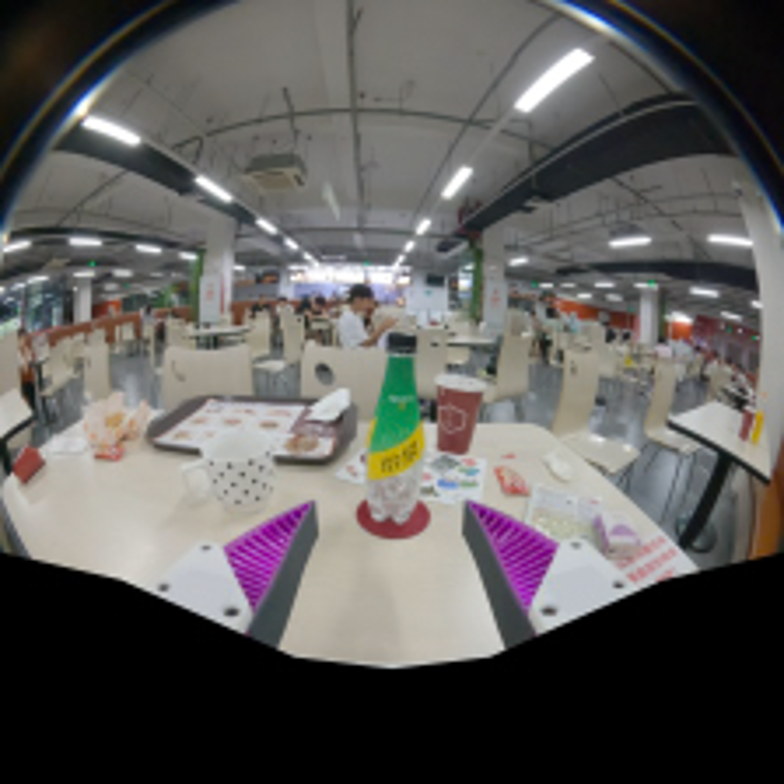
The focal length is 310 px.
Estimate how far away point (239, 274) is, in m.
6.886
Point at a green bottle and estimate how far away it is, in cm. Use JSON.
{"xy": [397, 435], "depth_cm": 28.8}
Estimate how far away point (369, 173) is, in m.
4.375
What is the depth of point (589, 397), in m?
1.447
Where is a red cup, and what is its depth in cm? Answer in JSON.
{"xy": [456, 421], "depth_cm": 49.8}
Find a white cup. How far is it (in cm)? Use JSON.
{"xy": [239, 463], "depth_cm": 29.5}
